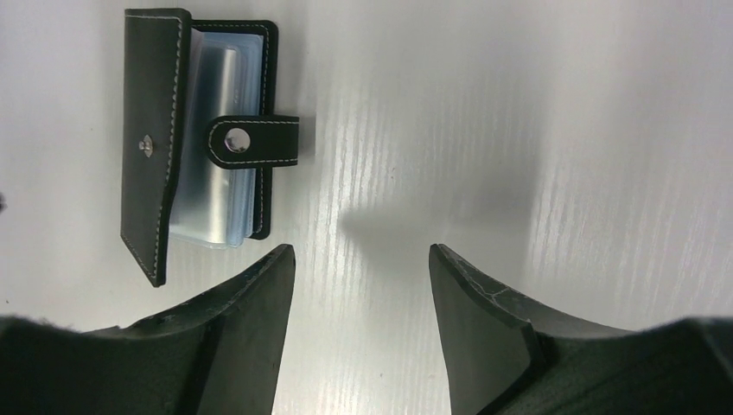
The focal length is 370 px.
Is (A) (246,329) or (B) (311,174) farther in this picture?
(B) (311,174)

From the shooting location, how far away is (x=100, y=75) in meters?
0.202

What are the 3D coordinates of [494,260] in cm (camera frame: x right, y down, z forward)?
(5.6, 2.2, 16.1)

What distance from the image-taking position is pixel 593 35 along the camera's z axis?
13.6 cm

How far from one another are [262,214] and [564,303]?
141 millimetres

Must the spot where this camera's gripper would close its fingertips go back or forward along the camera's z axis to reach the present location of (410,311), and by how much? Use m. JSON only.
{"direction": "forward", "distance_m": 0.026}

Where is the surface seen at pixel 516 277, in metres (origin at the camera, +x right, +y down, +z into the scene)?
(0.065, 0.029, 0.159)

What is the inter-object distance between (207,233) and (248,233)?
19 mm

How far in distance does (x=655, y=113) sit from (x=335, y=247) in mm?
139

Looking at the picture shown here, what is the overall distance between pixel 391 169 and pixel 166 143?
9.0 centimetres

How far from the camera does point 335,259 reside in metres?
0.182

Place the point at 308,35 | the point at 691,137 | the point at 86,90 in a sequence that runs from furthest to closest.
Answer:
the point at 86,90, the point at 308,35, the point at 691,137

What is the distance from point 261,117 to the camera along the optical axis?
0.155 metres

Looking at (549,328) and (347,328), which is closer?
(549,328)

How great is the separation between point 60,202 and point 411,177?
21.8 centimetres

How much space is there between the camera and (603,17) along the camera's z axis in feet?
0.440

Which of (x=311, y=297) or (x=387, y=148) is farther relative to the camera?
(x=311, y=297)

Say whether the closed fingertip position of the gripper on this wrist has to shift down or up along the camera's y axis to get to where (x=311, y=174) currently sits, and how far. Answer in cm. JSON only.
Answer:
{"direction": "up", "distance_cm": 3.3}

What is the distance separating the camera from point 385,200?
0.169 meters

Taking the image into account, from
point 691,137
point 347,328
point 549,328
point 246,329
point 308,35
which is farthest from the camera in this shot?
point 347,328

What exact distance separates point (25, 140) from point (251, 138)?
0.178 metres

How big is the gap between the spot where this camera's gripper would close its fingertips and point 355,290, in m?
0.039

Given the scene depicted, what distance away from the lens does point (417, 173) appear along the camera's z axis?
6.41 inches

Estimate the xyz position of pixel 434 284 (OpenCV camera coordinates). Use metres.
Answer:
(0.027, 0.029, 0.142)

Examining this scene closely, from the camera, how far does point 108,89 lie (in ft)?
0.663

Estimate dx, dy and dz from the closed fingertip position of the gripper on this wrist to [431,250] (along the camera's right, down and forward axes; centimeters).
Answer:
(2.9, 0.0, 0.3)

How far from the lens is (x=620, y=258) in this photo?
0.147 meters
